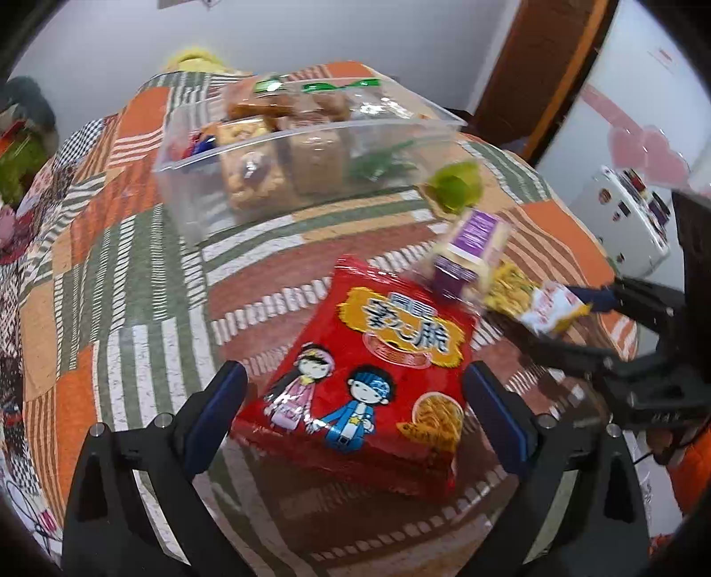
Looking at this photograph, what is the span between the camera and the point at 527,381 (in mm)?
132

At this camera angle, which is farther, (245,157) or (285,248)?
(285,248)

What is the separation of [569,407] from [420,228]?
0.174 metres

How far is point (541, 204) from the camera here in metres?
0.280

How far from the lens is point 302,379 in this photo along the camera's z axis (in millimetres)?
106

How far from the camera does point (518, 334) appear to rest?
6.01 inches

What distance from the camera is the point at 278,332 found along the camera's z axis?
0.479 ft

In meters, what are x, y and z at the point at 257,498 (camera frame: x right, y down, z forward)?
(-0.048, 0.103, 0.097)

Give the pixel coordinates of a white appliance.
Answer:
(622, 213)

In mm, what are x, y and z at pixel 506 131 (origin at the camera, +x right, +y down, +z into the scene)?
(1132, -1182, 1589)

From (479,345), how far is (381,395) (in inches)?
3.02

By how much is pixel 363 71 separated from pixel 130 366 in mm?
755

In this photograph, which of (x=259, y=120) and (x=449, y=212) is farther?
(x=449, y=212)

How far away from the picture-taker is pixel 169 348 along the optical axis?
14.1 cm

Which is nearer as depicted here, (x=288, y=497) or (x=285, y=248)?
(x=288, y=497)

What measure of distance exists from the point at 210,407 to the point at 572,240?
13.86 inches

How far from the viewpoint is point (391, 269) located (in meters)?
0.175

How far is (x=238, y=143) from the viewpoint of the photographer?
14.2 cm

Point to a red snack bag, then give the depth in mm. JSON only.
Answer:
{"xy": [373, 377], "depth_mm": 109}
